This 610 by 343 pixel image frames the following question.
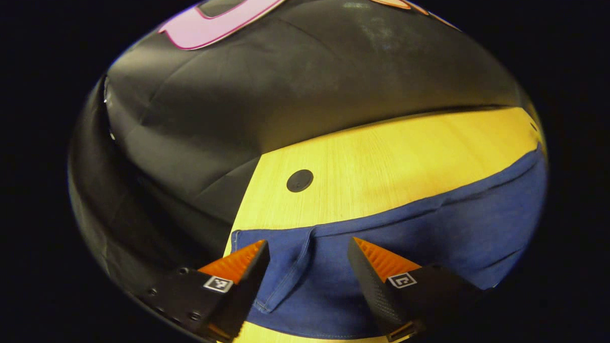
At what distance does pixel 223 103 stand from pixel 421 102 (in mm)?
411

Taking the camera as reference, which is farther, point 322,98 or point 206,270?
point 322,98

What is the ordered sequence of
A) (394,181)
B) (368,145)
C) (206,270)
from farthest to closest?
(368,145)
(394,181)
(206,270)

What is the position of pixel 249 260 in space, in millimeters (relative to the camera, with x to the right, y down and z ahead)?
(-43, 78, 103)

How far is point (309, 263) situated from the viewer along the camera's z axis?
0.174 metres

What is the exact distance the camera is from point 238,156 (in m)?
0.407

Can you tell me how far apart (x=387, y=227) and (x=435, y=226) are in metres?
0.062

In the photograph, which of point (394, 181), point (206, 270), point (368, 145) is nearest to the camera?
point (206, 270)

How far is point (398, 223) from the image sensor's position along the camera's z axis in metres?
0.161

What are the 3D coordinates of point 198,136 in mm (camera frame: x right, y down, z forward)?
(-276, -107, 345)

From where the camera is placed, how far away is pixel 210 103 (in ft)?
0.899

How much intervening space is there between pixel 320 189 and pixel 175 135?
16.52 inches

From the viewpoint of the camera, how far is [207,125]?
0.323 m

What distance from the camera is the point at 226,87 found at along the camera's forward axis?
0.814 ft

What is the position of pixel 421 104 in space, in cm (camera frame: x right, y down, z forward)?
(24.2, -16.4, 24.4)

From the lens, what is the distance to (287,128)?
1.112ft

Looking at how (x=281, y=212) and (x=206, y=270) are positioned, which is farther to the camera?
(x=281, y=212)

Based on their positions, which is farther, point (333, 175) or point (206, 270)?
point (333, 175)

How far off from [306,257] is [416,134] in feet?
0.986

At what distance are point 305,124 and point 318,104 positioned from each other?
0.202ft

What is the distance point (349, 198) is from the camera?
0.733 feet

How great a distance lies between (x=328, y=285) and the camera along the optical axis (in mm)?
142

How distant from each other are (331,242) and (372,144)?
20.9cm
